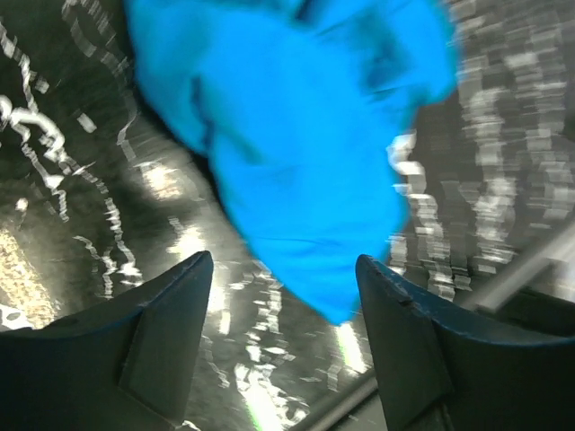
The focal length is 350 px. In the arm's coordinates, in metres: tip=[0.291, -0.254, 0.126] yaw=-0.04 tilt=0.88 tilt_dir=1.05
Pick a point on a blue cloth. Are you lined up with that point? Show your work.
Blue cloth: at (294, 108)
Going straight down, the gripper lands at: (204, 228)
Gap right in the picture ≈ 0.032 m
Gap up in the picture ≈ 0.076 m
Picture right, in the arm's axes = (cos(yaw), sin(yaw)) = (cos(-0.04), sin(-0.04)) = (0.999, -0.040)
Picture up, in the arm's axes = (-sin(yaw), cos(yaw)) = (0.040, 0.999)
Move = gap right * picture right + gap up * picture up = 0.032 * (0.999, -0.040) + 0.076 * (0.040, 0.999) = (0.035, 0.075) m
New position = tip + move = (0.291, -0.254) + (0.035, 0.075) = (0.326, -0.179) m
Length of the move = sqrt(0.035^2 + 0.075^2) = 0.083 m
Lined up (within 0.02 m)? 0.083 >= 0.02, so no
